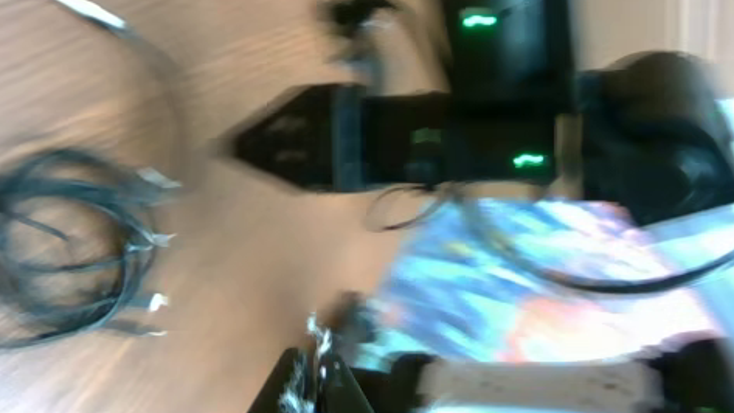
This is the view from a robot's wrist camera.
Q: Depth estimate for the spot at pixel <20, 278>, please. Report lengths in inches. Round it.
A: 12 in
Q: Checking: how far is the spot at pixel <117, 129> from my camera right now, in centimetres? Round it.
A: 37 cm
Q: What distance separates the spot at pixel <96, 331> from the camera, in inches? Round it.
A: 14 in
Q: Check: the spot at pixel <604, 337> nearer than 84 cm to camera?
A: no
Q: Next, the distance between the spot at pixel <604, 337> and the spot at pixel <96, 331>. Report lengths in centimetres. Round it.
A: 103 cm
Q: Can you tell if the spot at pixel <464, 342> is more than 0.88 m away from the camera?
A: yes
